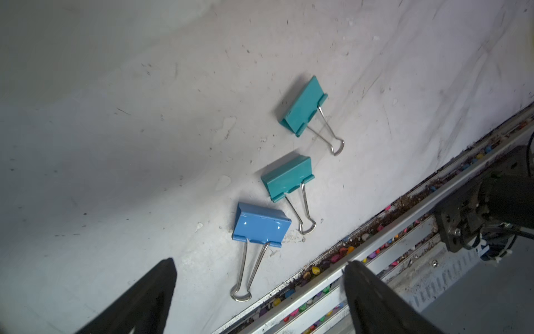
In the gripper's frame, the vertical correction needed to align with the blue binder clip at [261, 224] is 3.9 centimeters down.
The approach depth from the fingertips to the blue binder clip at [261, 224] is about 7.2 centimeters.
